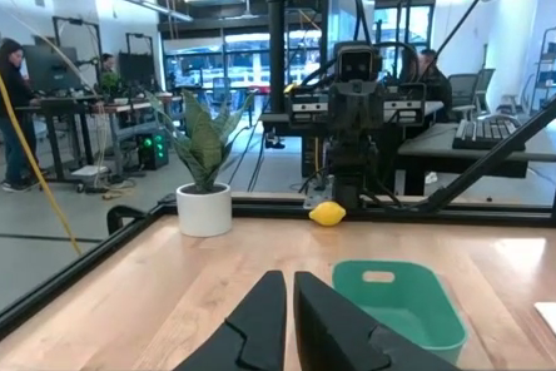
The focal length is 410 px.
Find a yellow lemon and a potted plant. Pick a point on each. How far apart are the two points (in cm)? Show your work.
Yellow lemon: pixel (328, 213), depth ≈ 71.2 cm
Potted plant: pixel (203, 144), depth ≈ 65.0 cm
Offset in the image plane ≈ 23.8 cm
Depth offset = 71.2 - 65.0 = 6.2 cm
Distance = √(offset in the image plane² + depth offset²) = √(23.8² + 6.2²) = 24.6 cm
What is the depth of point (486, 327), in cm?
41.5
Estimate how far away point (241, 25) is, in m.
4.276
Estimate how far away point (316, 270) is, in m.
0.556
